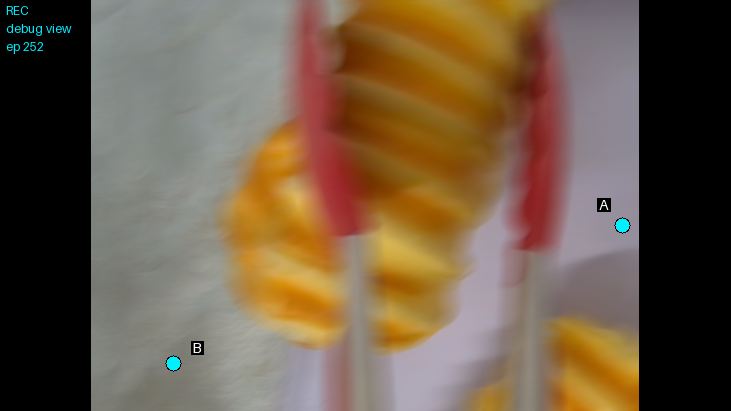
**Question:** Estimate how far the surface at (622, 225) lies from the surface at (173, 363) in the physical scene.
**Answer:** 29.6 cm.

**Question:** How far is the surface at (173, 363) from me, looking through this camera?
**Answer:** 35.4 cm.

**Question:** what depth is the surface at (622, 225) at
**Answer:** 19.7 cm.

